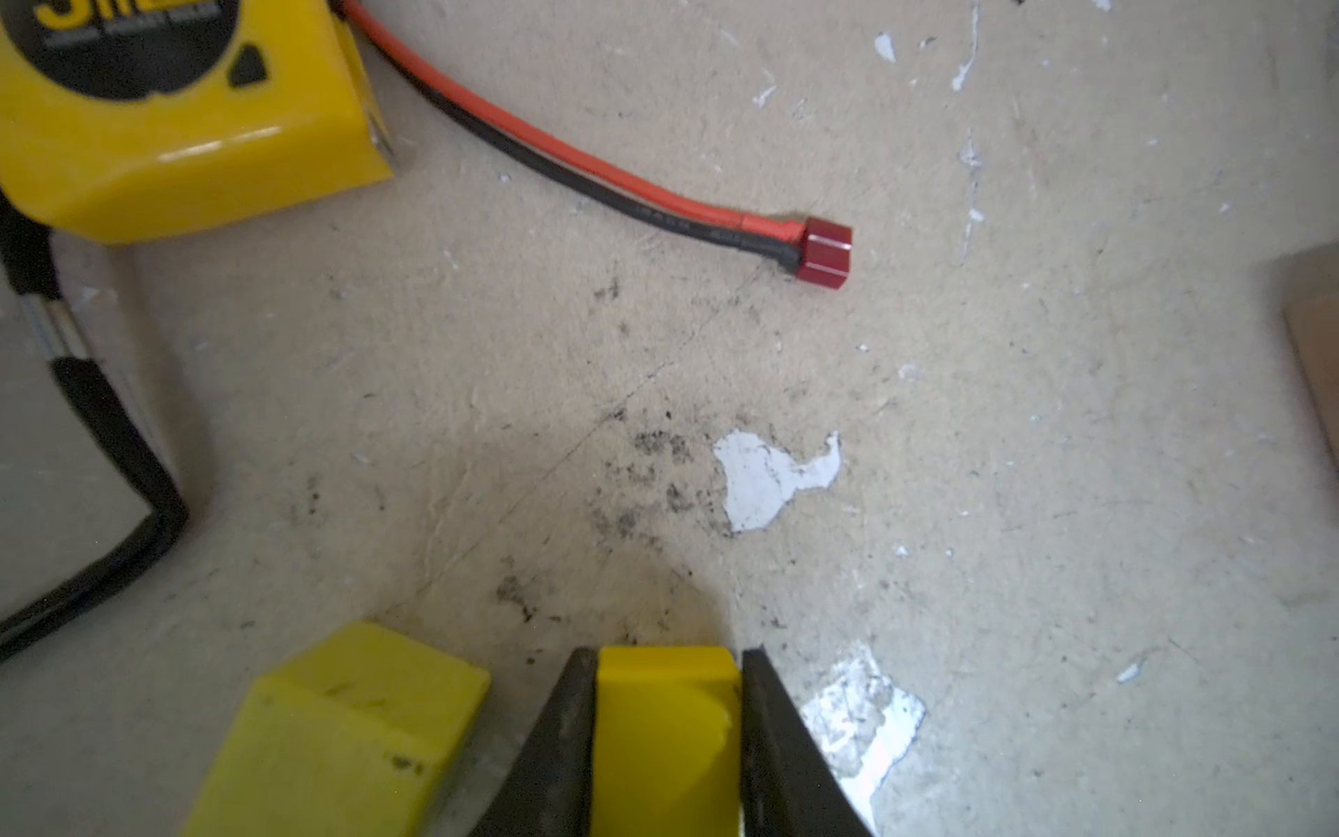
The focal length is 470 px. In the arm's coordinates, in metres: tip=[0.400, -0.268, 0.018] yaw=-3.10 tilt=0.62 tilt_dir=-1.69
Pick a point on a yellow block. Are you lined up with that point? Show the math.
Yellow block: pixel (667, 740)
Where the gripper would land if lowered vertically: (662, 684)
Error right in the picture ~ 0.000 m
Error up in the picture ~ -0.003 m
Picture right, in the arm's axes = (cos(yaw), sin(yaw)) = (cos(-3.10), sin(-3.10)) = (-0.999, -0.042)
Picture up, in the arm's axes = (-sin(yaw), cos(yaw)) = (0.042, -0.999)
Move = error right * picture right + error up * picture up = 0.000 * (-0.999, -0.042) + (-0.003) * (0.042, -0.999) = (0.000, 0.003) m
Target = tip + move = (0.400, -0.268) + (0.000, 0.003) = (0.400, -0.265) m
Distance to move = sqrt(0.000**2 + 0.003**2) = 0.003 m
Lined up (within 0.02 m)? 0.003 < 0.02, so yes
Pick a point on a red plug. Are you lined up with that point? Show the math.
Red plug: pixel (825, 252)
Where the gripper would land if lowered vertically: (662, 684)
Error right in the picture ~ 0.037 m
Error up in the picture ~ 0.086 m
Picture right, in the arm's axes = (cos(yaw), sin(yaw)) = (cos(-3.10), sin(-3.10)) = (-0.999, -0.042)
Picture up, in the arm's axes = (-sin(yaw), cos(yaw)) = (0.042, -0.999)
Move = error right * picture right + error up * picture up = 0.037 * (-0.999, -0.042) + 0.086 * (0.042, -0.999) = (-0.033, -0.087) m
Target = tip + move = (0.400, -0.268) + (-0.033, -0.087) = (0.367, -0.355) m
Distance to move = sqrt((-0.033)**2 + (-0.087)**2) = 0.093 m
Lined up (within 0.02 m)? 0.093 >= 0.02, so no
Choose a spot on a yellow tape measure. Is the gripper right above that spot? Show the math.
Yellow tape measure: pixel (166, 109)
Where the gripper would land if lowered vertically: (662, 684)
Error right in the picture ~ -0.084 m
Error up in the picture ~ 0.094 m
Picture right, in the arm's axes = (cos(yaw), sin(yaw)) = (cos(-3.10), sin(-3.10)) = (-0.999, -0.042)
Picture up, in the arm's axes = (-sin(yaw), cos(yaw)) = (0.042, -0.999)
Move = error right * picture right + error up * picture up = -0.084 * (-0.999, -0.042) + 0.094 * (0.042, -0.999) = (0.088, -0.090) m
Target = tip + move = (0.400, -0.268) + (0.088, -0.090) = (0.488, -0.358) m
Distance to move = sqrt(0.088**2 + (-0.090)**2) = 0.126 m
Lined up (within 0.02 m)? 0.126 >= 0.02, so no
